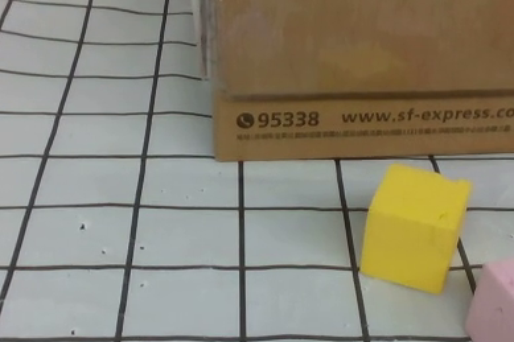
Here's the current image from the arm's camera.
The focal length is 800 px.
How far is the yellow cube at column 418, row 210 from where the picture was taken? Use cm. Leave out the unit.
32
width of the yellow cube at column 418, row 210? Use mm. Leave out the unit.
36
